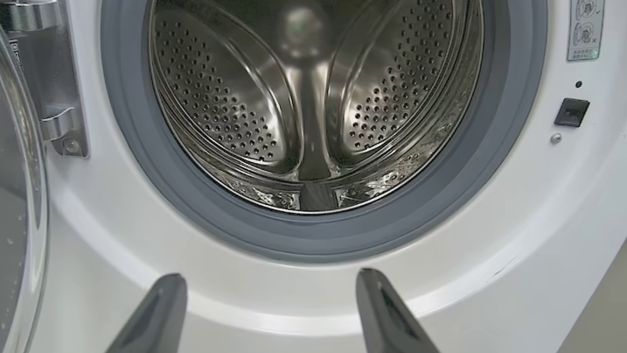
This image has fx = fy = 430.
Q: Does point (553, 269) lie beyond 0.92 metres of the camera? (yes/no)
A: No
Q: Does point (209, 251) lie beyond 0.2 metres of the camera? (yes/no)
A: Yes
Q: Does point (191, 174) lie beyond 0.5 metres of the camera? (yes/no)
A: No
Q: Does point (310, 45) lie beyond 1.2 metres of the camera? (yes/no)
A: No
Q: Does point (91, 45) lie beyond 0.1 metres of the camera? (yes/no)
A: Yes
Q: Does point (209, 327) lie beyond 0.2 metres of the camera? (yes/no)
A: Yes
